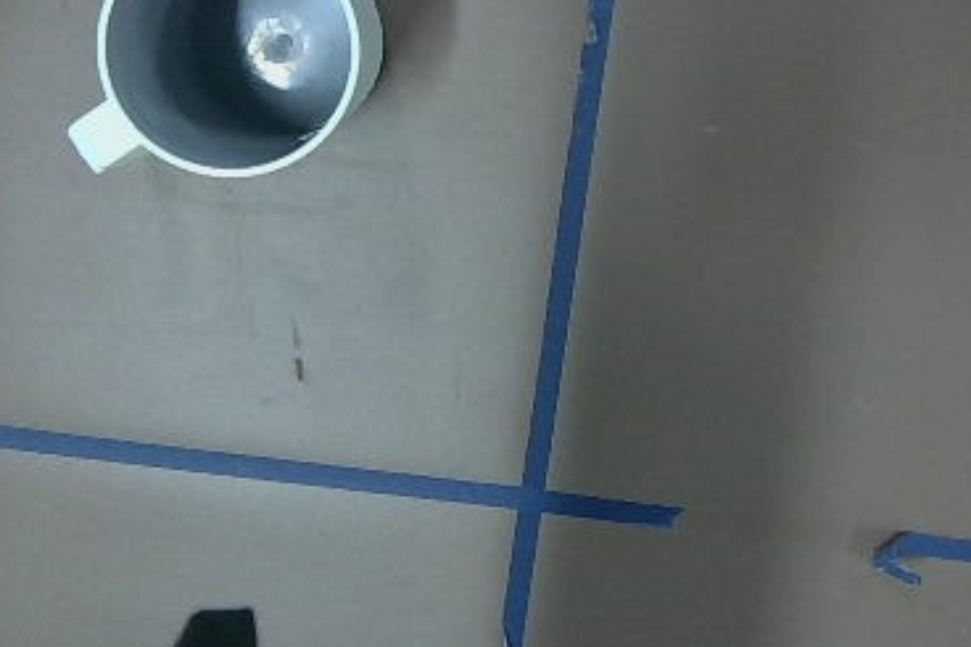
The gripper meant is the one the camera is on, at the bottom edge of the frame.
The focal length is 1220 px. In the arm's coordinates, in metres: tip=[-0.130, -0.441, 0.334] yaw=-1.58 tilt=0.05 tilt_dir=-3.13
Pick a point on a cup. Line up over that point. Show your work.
Cup: pixel (241, 38)
Where the gripper would land: (557, 215)
Gap right in the image ≈ -0.124 m
Gap up in the image ≈ 0.073 m
Image right, in the arm's axes = (cos(yaw), sin(yaw)) = (cos(-1.58), sin(-1.58)) = (-0.009, -1.000)
Image up, in the arm's axes = (-sin(yaw), cos(yaw)) = (1.000, -0.009)
Move = gap right × image right + gap up × image up = -0.124 × (-0.009, -1.000) + 0.073 × (1.000, -0.009) = (0.074, 0.123) m
Target = tip + move = (-0.130, -0.441) + (0.074, 0.123) = (-0.056, -0.318) m
Distance to move = √(0.074² + 0.123²) = 0.144 m
Lined up already (within 0.02 m)? 0.144 ≥ 0.02, so no
